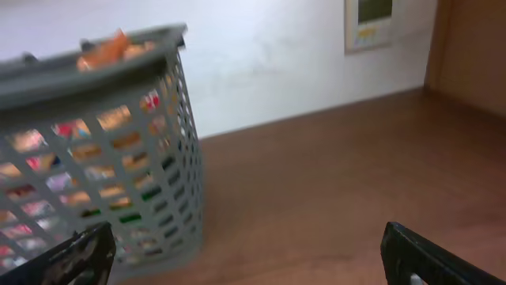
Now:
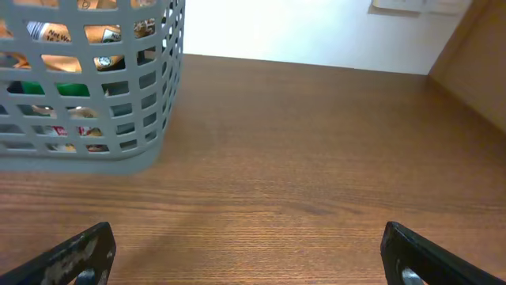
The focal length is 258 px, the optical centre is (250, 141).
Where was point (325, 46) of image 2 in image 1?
[318, 93]
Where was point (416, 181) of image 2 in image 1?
[434, 201]
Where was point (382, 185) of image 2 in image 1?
[402, 214]
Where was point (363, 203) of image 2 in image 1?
hidden
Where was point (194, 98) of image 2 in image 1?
[218, 178]
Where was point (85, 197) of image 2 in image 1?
out of view
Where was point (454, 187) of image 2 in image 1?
[474, 196]
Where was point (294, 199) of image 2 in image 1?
[324, 250]
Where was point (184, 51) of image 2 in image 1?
[201, 136]
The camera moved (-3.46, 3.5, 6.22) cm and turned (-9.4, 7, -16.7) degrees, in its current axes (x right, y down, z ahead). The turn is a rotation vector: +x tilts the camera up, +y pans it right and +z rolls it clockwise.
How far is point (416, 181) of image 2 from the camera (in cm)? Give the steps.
Match in image 1: (434, 201)
Lens distortion: small
Without the rotation = (434, 201) rotated by (9.4, -7, 16.7) degrees = (369, 196)
Parallax in x = 369 − 416 = -47 px
Pixels from centre = 369 − 250 = 119 px
Depth = (focal length × move right − pixels from centre × move ahead) / parallax = (258 × (-3.46) − 119 × 6.22) / (-47) = (-892.68 − 740.18) / (-47) = -1632.86 / (-47) = 34.7 cm
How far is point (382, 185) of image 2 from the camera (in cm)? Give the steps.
Match in image 1: (402, 214)
Lens distortion: small
Without the rotation = (402, 214) rotated by (9.4, -7, 16.7) degrees = (339, 200)
Parallax in x = 339 − 382 = -43 px
Pixels from centre = 339 − 250 = 89 px
Depth = (focal length × move right − pixels from centre × move ahead) / parallax = (258 × (-3.46) − 89 × 6.22) / (-43) = (-892.68 − 553.58) / (-43) = -1446.26 / (-43) = 33.6 cm
